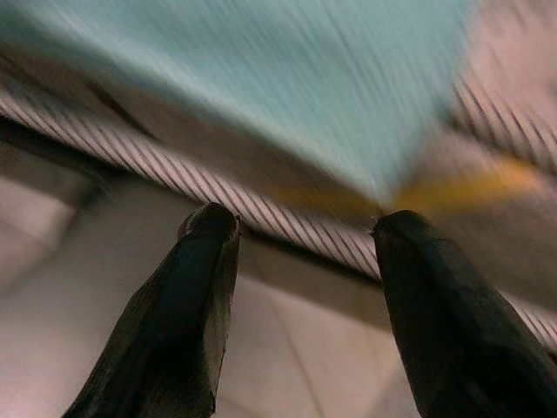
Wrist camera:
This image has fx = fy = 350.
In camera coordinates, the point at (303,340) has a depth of twenty-one inches.
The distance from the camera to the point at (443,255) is three inches.
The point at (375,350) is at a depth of twenty-two inches.
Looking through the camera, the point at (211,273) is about three inches away.
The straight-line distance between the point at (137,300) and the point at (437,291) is two inches.
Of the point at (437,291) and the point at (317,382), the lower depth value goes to the point at (437,291).
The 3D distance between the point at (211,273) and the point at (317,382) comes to twenty-one inches.
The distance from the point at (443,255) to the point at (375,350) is twenty-one inches.
